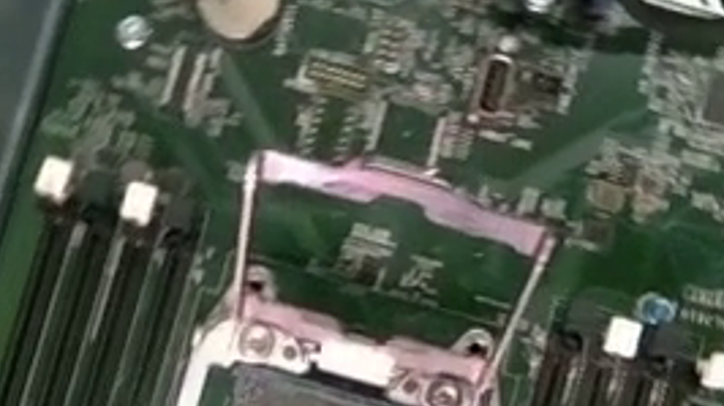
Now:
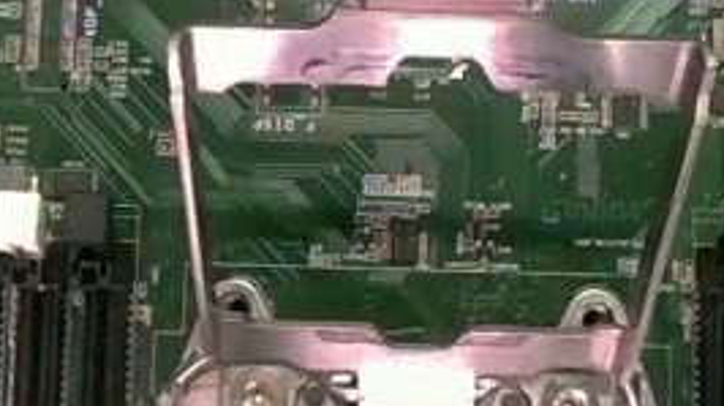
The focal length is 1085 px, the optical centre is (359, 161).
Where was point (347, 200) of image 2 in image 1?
[340, 235]
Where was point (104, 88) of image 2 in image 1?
[206, 127]
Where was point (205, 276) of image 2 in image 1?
[244, 264]
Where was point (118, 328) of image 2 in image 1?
[180, 280]
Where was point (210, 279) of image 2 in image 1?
[246, 266]
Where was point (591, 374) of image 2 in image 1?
[463, 382]
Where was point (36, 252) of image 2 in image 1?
[144, 223]
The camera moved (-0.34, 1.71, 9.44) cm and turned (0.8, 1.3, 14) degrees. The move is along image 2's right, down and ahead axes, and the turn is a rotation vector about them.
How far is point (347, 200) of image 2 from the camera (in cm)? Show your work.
Same point in image 1: (340, 235)
Lens distortion: small
Without the rotation = (340, 235) rotated by (-0.8, -1.3, -14) degrees = (336, 256)
Shift in y = 256 - 200 = 56 px
Pixels from centre = 256 - 161 = 95 px
Depth = (focal length · move down - pixels from centre · move ahead) / shift = (1085 · 1.71 - 95 · 9.44) / 56 = (1855.35 - 896.8) / 56 = 958.55 / 56 = 17.1 cm
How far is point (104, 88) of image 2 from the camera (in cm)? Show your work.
Same point in image 1: (206, 127)
Lens distortion: small
Without the rotation = (206, 127) rotated by (-0.8, -1.3, -14) degrees = (179, 183)
Shift in y = 183 - 88 = 95 px
Pixels from centre = 183 - 161 = 22 px
Depth = (focal length · move down - pixels from centre · move ahead) / shift = (1085 · 1.71 - 22 · 9.44) / 95 = (1855.35 - 207.68) / 95 = 1647.67 / 95 = 17.3 cm
